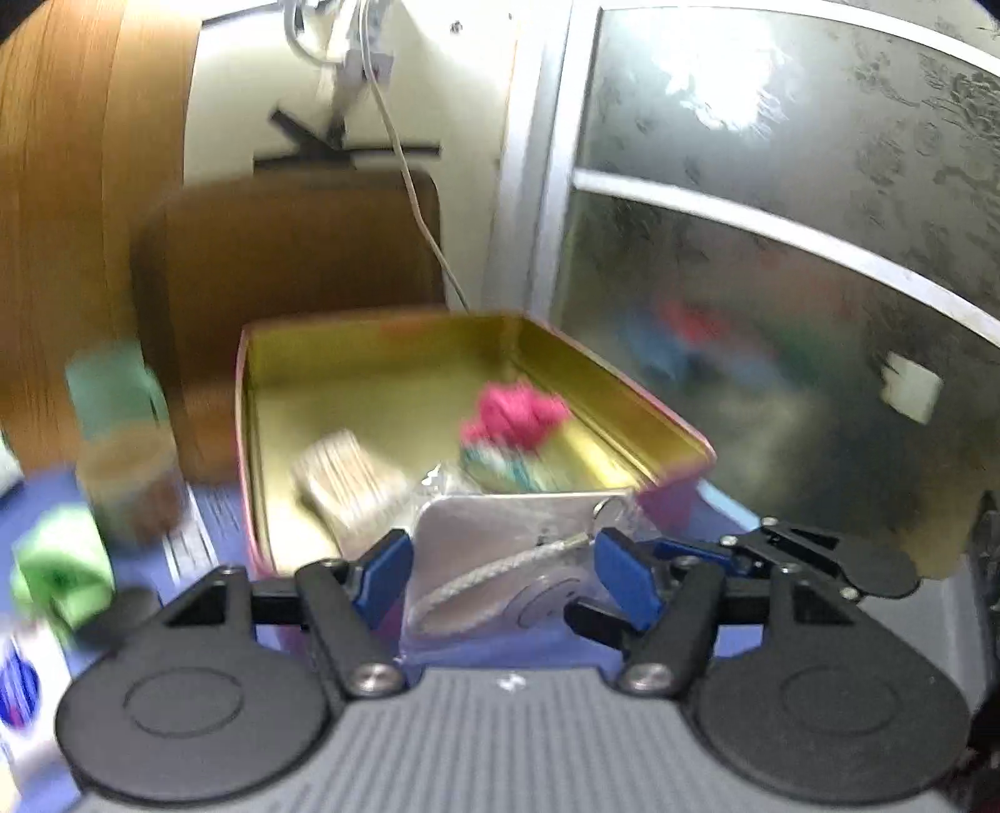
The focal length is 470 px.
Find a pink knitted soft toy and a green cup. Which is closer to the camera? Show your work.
Pink knitted soft toy: pixel (519, 416), depth ≈ 36.3 cm
Green cup: pixel (112, 388), depth ≈ 28.2 cm
Comparison: 28.2 < 36.3
Closer: green cup
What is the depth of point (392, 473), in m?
0.312
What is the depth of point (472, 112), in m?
0.503
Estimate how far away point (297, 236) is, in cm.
41.2
